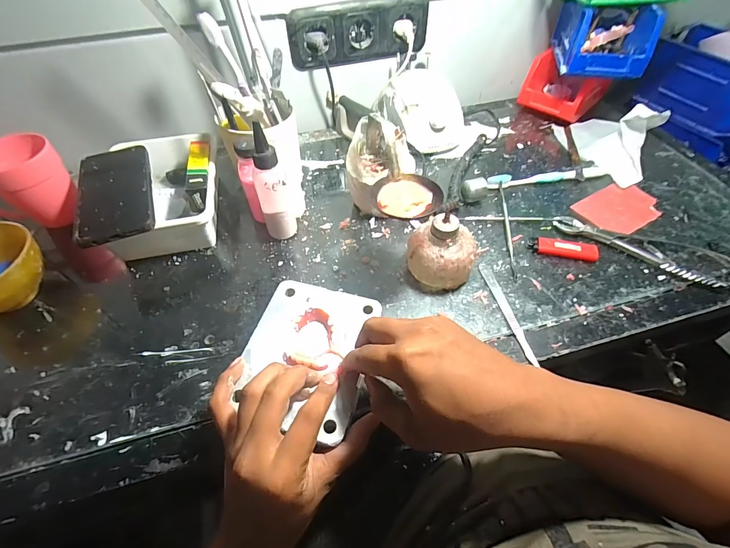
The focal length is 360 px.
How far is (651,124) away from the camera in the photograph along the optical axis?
1.802 ft

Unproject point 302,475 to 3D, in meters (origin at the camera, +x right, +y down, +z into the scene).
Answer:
(-0.043, 0.137, 0.244)

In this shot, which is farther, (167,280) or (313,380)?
(167,280)

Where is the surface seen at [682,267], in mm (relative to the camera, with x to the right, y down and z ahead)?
(374, -7, 422)

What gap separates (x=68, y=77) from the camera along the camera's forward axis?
49.3cm

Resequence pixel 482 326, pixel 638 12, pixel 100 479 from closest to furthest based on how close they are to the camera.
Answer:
pixel 100 479, pixel 482 326, pixel 638 12

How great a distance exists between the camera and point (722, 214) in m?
0.476

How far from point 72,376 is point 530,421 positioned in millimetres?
409

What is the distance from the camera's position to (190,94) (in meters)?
0.545

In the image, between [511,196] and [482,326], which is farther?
[511,196]

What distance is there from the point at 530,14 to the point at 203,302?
0.693 meters

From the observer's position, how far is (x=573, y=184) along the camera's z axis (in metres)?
0.518

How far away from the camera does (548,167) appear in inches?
21.32

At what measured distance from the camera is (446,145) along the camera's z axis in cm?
56.8

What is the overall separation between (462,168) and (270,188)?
284 mm

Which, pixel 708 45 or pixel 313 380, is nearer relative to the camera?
pixel 313 380

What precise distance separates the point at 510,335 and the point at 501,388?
0.506 ft

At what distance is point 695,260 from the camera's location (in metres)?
0.426

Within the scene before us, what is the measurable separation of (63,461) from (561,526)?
0.401 metres

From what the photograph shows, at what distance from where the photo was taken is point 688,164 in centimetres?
54.4

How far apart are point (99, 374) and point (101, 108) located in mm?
409

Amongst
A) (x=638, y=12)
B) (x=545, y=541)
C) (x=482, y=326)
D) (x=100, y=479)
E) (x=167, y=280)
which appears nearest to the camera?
(x=545, y=541)

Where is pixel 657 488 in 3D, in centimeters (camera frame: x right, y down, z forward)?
(22.4, 16.5, 27.4)
